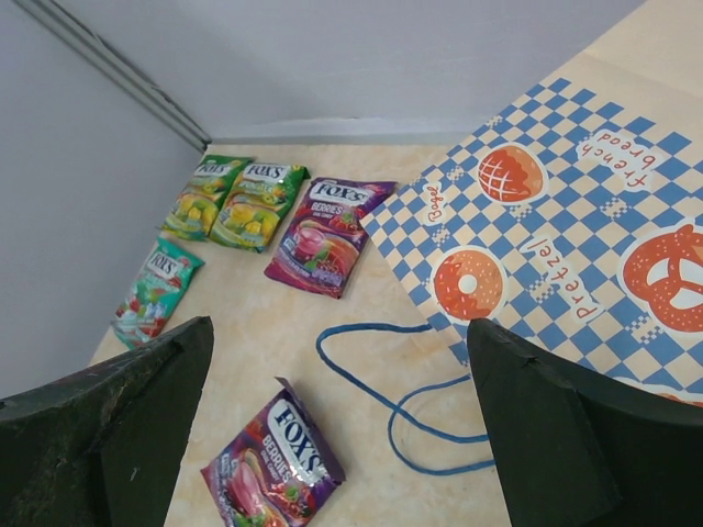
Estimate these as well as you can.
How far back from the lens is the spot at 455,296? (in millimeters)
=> 271 mm.
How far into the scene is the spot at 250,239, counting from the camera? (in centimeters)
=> 60.4 cm.
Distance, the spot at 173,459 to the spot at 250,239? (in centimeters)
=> 50.5 cm.
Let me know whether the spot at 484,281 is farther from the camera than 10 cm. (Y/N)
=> Y.
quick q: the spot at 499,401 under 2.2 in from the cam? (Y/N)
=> N.
